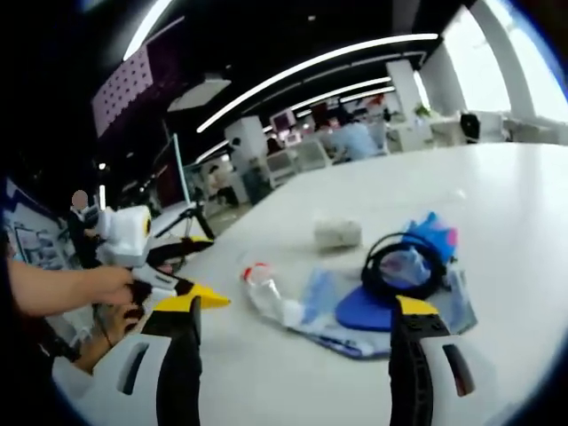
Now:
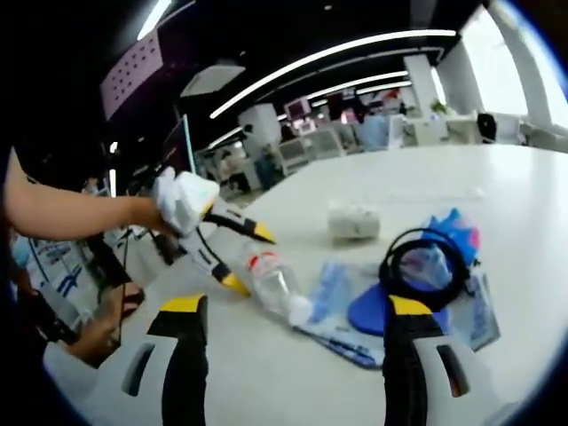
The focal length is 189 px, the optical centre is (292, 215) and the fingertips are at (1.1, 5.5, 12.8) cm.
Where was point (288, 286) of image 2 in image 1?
[280, 292]
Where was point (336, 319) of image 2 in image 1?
[325, 319]
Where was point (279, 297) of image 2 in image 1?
[272, 303]
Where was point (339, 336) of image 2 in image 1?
[328, 333]
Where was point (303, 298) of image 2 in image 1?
[294, 302]
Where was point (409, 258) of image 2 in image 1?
[388, 260]
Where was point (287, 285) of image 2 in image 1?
[280, 291]
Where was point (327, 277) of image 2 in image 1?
[315, 282]
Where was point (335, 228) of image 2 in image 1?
[321, 238]
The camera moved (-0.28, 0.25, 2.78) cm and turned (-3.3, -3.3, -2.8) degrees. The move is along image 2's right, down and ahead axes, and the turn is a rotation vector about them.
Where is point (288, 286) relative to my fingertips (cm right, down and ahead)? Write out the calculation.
Same point in image 1: (280, 292)
Lens distortion: small
With the camera's turn undone = (280, 292) rotated by (3.3, 3.3, 2.8) degrees = (288, 279)
Shift in y = 279 − 286 = -7 px, too small to triangulate
Estimated depth ≈ 20.6 cm
Right of the camera ≈ -0.5 cm
Down from the camera ≈ 8.1 cm
From the fingertips = (right, down, depth) − fingertips = (-0.5, 8.1, 20.6) − (1.1, 5.5, 12.8) = (-1.6, 2.6, 7.8) cm
Would closing now pinch that exact spot? no
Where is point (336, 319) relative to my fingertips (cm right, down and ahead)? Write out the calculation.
Same point in image 1: (325, 319)
Lens distortion: too large to triangulate
Estimated depth ≈ 17.8 cm
Right of the camera ≈ 4.8 cm
Down from the camera ≈ 11.3 cm
From the fingertips = (right, down, depth) − fingertips = (4.8, 11.3, 17.8) − (1.1, 5.5, 12.8) = (3.7, 5.8, 5.0) cm
Would closing now pinch that exact spot? no
